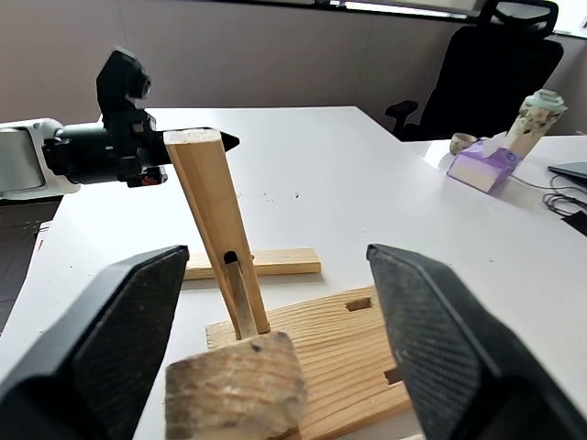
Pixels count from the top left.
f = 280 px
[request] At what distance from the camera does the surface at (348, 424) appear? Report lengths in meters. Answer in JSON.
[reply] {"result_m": 0.255}
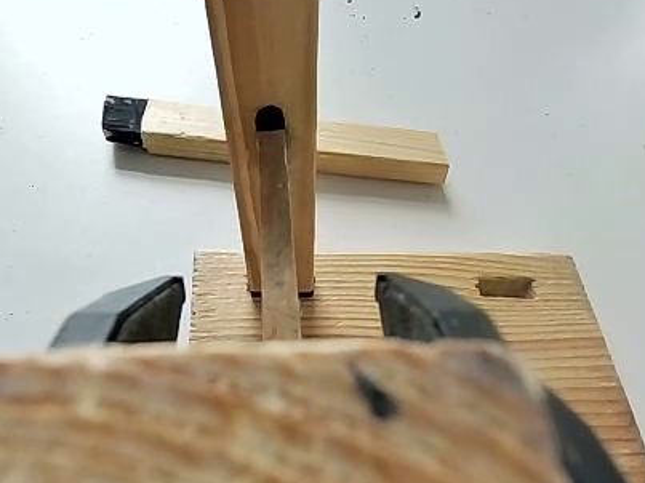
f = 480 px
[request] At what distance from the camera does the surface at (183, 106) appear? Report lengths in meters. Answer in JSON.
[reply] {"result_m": 0.338}
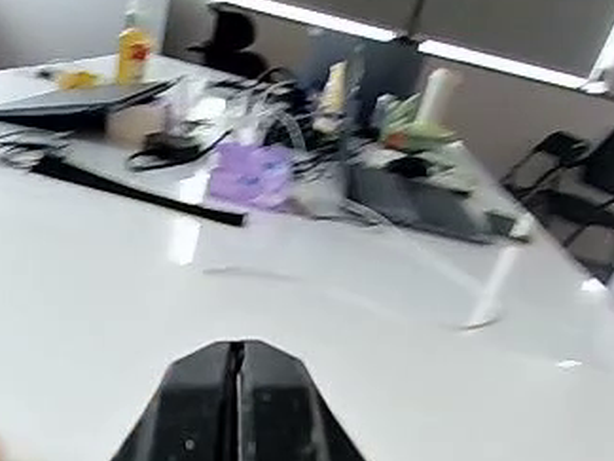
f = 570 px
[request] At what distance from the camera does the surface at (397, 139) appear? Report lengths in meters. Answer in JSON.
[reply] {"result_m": 1.029}
